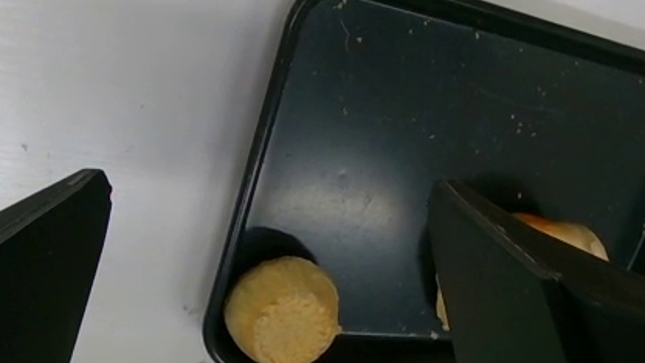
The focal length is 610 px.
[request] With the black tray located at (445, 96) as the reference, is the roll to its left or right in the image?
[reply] left
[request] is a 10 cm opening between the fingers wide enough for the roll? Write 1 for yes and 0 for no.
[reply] 1
